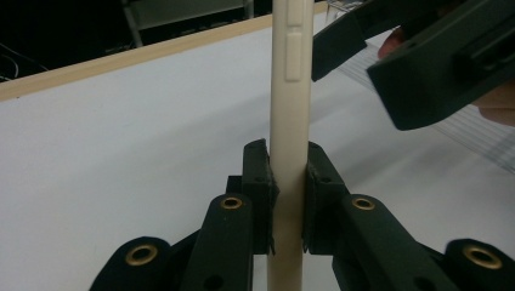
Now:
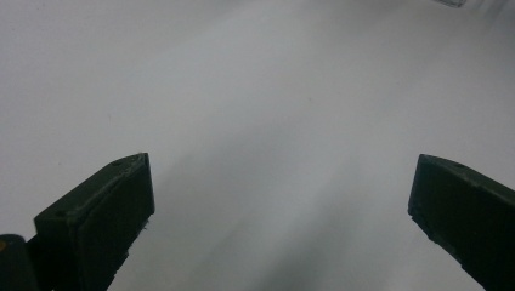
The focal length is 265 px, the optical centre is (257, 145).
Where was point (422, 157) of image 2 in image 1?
on the gripper
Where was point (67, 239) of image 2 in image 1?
on the gripper
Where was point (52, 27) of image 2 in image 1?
[98, 130]
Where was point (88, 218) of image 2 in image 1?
on the gripper
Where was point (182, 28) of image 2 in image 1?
[200, 153]
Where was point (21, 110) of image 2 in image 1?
[33, 217]
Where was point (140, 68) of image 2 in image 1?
[145, 193]
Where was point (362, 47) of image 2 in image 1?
hidden
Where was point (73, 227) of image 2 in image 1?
on the gripper
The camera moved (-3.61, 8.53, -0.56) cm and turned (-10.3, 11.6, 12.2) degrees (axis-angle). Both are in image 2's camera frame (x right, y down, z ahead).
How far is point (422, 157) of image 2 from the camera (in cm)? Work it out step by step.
Same point in image 1: it moves with the camera, so can't triangulate
Estimated depth ≈ 8.5 cm
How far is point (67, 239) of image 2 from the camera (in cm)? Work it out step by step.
Same point in image 1: it moves with the camera, so can't triangulate
Estimated depth ≈ 5.3 cm
